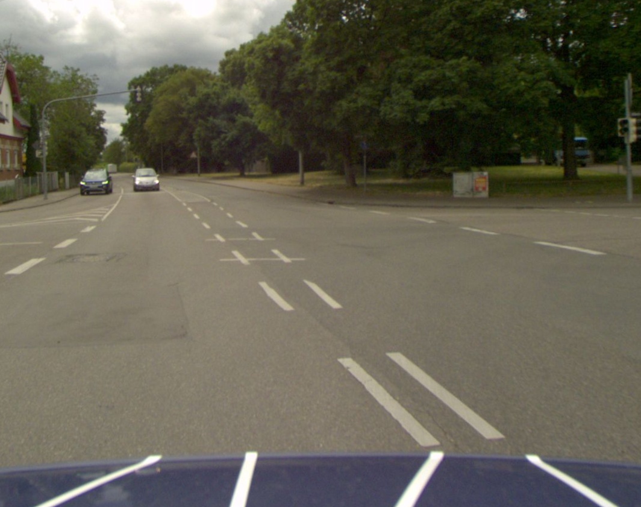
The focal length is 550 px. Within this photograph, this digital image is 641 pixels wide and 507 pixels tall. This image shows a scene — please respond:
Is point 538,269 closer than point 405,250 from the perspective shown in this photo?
Yes

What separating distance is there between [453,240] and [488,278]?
153 inches

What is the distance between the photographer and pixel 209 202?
25670mm

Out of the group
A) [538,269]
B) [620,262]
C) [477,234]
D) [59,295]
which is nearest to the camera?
[59,295]

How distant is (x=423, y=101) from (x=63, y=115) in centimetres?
3849

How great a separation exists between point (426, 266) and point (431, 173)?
28.2 meters

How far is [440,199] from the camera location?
23.8 meters

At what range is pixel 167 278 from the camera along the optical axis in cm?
834

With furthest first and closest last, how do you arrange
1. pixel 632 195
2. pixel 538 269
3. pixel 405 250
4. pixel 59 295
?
pixel 632 195, pixel 405 250, pixel 538 269, pixel 59 295

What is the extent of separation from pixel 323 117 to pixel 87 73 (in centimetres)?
3054

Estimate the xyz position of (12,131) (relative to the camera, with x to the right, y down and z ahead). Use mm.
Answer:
(-20434, -7932, 33311)

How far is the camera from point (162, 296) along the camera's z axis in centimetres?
724

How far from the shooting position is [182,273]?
8.74 m

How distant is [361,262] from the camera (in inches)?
386

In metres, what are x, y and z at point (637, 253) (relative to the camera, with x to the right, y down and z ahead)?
(5.55, -0.09, 10.70)

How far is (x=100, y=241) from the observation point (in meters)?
12.9

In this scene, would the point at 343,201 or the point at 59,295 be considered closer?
the point at 59,295

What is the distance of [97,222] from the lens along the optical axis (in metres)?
17.2

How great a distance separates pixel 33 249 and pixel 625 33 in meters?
21.5

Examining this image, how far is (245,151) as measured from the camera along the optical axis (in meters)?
51.7

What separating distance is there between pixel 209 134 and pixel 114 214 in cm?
3383

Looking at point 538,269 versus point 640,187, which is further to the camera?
point 640,187

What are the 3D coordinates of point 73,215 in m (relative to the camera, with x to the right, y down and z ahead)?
(-9.42, -1.41, 19.77)
